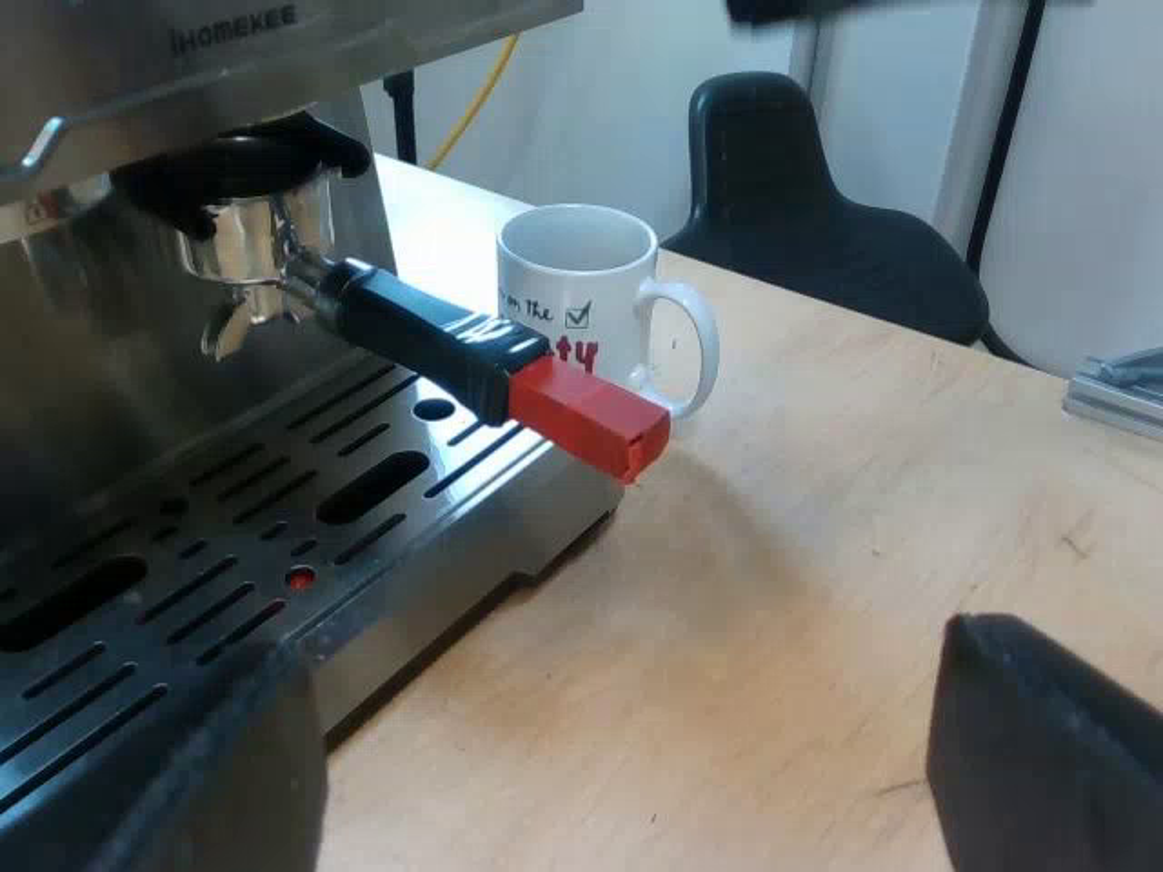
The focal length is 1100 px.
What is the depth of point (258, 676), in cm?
10.4
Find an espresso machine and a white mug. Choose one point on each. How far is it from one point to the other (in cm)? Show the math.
Espresso machine: at (237, 482), depth ≈ 44.2 cm
White mug: at (591, 291), depth ≈ 52.6 cm
Difference in the image plane ≈ 16.7 cm
Depth difference = 52.6 − 44.2 = 8.4 cm
Total distance = √(difference in the image plane² + depth difference²) = √(16.7² + 8.4²) = 18.7 cm
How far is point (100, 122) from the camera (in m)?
0.255
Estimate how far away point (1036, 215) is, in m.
1.413
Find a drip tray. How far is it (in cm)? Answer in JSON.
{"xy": [340, 527], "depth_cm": 42.2}
